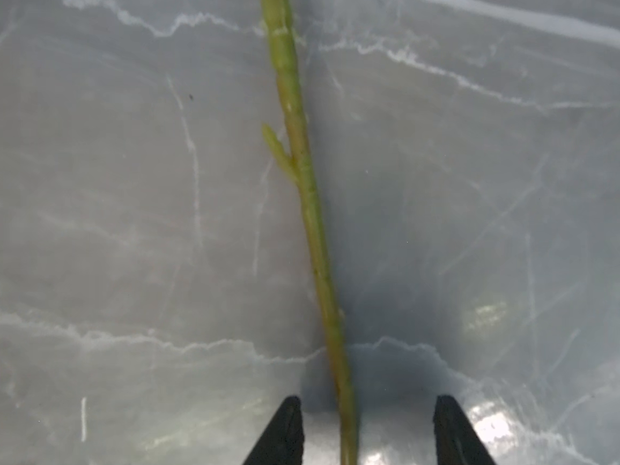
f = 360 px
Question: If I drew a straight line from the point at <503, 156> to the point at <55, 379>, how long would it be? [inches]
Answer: 5 inches

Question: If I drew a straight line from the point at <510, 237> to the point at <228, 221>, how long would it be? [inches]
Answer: 3 inches

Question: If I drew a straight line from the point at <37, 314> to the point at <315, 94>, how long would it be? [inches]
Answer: 4 inches

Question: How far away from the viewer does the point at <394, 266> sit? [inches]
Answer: 4 inches

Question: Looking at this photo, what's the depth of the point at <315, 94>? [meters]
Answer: 0.10 meters

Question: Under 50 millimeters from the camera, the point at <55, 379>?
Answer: no

